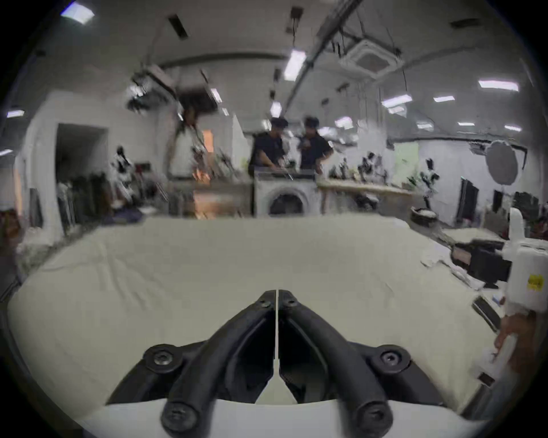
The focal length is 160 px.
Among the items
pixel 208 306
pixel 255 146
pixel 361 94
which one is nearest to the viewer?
pixel 208 306

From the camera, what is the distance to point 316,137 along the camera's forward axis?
2.02m

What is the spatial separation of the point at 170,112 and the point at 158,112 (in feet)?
1.69

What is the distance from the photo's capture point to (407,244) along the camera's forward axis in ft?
2.03

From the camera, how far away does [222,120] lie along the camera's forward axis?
17.572 feet

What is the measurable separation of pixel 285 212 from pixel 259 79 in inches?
303.38

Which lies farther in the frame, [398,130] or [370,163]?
[398,130]

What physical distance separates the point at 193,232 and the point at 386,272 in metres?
0.82

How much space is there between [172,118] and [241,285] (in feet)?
22.46

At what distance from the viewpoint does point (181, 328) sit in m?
0.25

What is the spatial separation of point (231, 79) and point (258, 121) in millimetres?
2679

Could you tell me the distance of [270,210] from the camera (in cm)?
157.6

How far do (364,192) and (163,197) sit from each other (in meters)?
5.15

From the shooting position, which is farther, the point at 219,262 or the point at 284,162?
the point at 284,162

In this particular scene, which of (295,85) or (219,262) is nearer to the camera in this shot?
(219,262)

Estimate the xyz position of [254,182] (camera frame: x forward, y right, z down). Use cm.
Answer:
(149.1, -18.5, -34.2)

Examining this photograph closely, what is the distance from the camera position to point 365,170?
3.90m

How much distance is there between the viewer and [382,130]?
5219 millimetres

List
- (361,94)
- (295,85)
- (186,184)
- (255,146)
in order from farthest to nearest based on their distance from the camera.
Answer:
1. (361,94)
2. (295,85)
3. (255,146)
4. (186,184)

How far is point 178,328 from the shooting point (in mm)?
246

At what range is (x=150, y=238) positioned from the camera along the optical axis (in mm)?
596

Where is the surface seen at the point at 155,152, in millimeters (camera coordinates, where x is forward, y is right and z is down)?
(4591, -4315, -2436)

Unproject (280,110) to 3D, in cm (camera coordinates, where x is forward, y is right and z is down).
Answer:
(636.9, 29.6, -500.3)
